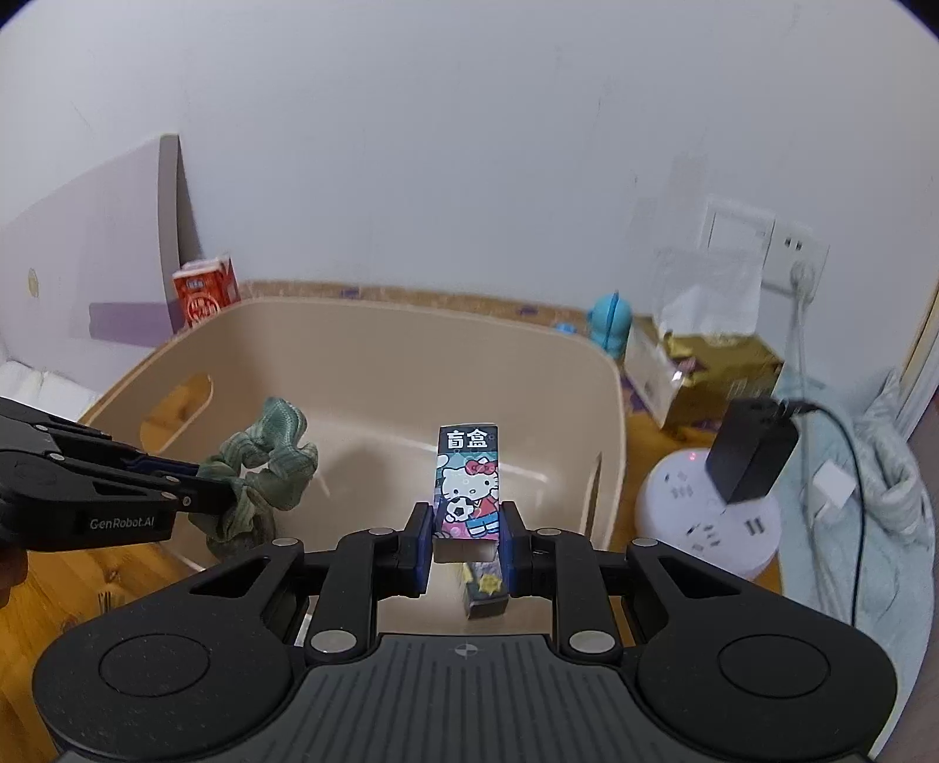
<question>Please determine how far apart the Hello Kitty blind box at <468, 449> and the white power hub at <679, 507> are.
A. 0.043 m
B. 0.183 m
C. 0.089 m
D. 0.021 m</question>
<answer>B. 0.183 m</answer>
<question>Hey, how wide's the Hello Kitty blind box?</question>
<answer>0.021 m</answer>
<question>I'd like to know which is nearer the camera: the white power hub at <679, 507> or the Hello Kitty blind box.
A. the Hello Kitty blind box
B. the white power hub</question>
<answer>A. the Hello Kitty blind box</answer>
